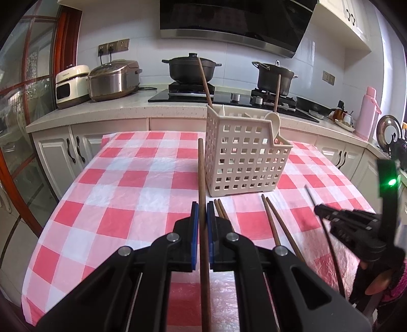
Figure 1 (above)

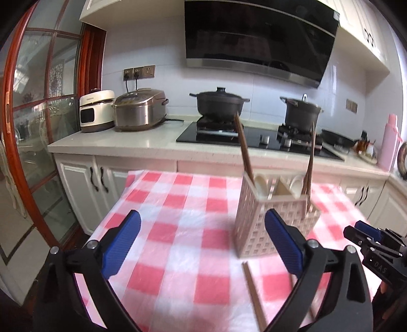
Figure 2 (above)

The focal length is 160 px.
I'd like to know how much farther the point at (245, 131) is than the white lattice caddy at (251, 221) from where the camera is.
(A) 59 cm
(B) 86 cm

(A)

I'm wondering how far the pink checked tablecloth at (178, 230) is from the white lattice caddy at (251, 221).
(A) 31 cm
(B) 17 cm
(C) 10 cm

(B)

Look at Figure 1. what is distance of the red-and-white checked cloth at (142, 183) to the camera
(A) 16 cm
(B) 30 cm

(B)

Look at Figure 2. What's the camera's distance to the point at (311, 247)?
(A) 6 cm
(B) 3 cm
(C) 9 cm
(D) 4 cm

(A)

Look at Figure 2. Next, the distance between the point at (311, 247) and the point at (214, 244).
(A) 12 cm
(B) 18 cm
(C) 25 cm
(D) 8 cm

(C)

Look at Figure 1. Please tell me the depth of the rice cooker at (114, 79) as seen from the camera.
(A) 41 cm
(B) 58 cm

(B)

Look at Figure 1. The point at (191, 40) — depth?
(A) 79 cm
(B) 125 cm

(A)

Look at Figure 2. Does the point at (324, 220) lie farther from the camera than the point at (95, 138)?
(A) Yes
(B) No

(B)

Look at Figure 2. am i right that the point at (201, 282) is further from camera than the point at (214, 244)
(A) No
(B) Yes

(A)

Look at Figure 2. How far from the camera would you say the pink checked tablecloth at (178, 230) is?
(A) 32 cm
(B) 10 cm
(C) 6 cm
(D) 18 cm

(A)

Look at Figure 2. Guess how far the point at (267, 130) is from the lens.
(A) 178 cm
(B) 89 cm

(B)

